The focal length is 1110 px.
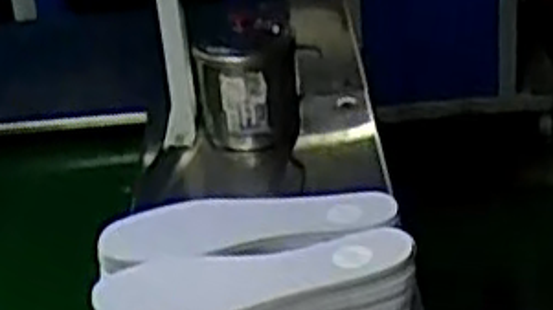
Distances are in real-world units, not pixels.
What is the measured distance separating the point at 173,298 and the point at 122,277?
4.0 centimetres

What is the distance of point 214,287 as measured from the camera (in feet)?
2.623

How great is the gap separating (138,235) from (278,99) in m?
0.351

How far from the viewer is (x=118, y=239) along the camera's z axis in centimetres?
79.8

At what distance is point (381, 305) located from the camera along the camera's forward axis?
2.479 ft

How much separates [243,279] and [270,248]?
31 mm

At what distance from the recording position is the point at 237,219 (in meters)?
0.832

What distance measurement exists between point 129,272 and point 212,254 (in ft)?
0.208

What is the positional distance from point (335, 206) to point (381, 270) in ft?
0.300

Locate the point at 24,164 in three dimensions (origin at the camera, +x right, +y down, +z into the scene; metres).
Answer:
(-0.300, 0.011, 1.315)

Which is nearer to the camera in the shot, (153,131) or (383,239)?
(383,239)

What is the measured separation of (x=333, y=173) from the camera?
1.165 m

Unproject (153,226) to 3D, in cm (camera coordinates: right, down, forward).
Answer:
(-9.0, 5.3, 81.3)

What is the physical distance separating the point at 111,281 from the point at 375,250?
0.637 feet

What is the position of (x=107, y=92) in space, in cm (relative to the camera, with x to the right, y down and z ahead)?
(-20.5, -7.6, 134.5)

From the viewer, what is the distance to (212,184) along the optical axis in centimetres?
120.8

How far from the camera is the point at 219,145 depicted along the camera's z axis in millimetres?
1154

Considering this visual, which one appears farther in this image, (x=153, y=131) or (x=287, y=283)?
(x=153, y=131)

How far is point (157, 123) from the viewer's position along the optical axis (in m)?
1.205

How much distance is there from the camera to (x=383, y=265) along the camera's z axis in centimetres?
75.6
